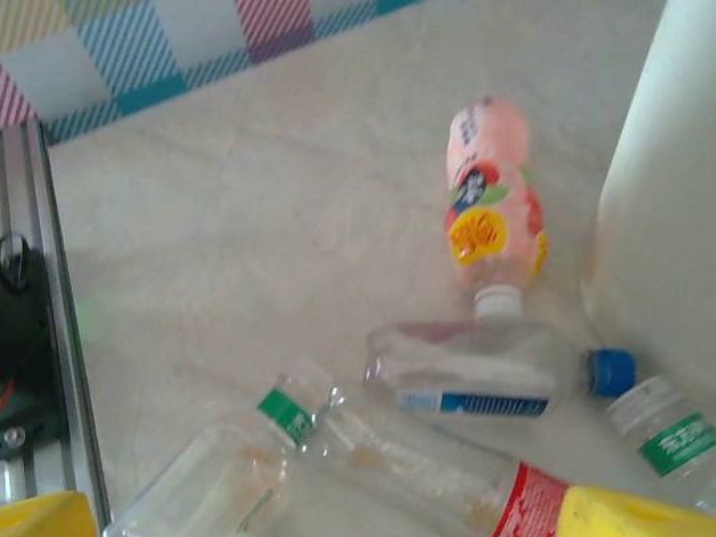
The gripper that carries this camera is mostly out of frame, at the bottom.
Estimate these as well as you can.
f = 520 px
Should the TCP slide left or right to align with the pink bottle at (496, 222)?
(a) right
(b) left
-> (a)
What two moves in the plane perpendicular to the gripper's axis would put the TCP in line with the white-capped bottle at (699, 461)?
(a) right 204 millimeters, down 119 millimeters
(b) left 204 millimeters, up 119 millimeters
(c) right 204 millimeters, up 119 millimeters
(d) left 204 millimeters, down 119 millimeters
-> (a)
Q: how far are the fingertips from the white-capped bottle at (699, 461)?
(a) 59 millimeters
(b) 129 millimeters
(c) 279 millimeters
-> (c)
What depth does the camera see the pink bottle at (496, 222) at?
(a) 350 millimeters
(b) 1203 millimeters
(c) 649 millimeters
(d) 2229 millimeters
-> (a)
